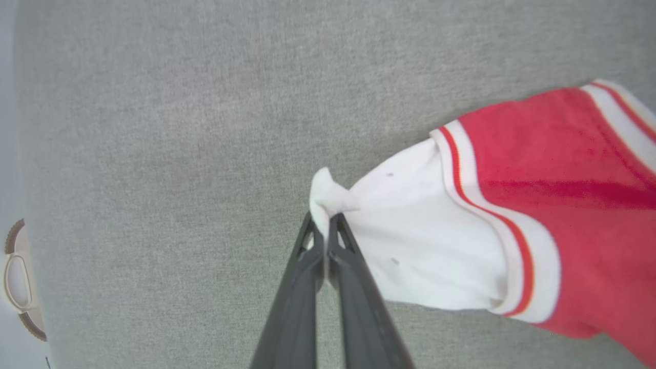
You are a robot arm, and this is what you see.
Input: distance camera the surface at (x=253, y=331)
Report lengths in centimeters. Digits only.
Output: 17
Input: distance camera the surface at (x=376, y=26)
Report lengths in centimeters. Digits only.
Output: 15
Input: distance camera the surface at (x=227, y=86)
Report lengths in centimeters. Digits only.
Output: 16
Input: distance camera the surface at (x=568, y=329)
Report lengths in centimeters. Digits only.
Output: 13
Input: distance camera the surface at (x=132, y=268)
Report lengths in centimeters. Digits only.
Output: 18
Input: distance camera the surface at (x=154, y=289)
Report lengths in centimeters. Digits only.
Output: 18
